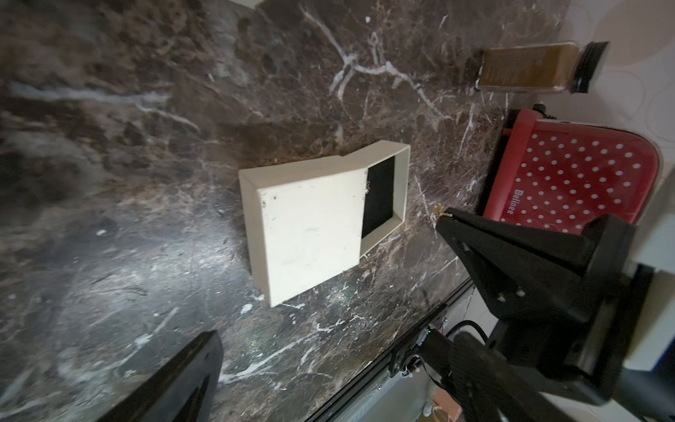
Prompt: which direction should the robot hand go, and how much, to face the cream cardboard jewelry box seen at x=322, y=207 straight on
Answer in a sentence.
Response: Jog 0.008 meters left and 0.021 meters up.

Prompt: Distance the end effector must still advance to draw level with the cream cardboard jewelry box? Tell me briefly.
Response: About 0.075 meters.

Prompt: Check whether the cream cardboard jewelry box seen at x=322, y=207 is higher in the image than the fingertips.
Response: Yes.

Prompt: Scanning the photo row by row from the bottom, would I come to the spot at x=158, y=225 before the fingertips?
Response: No.

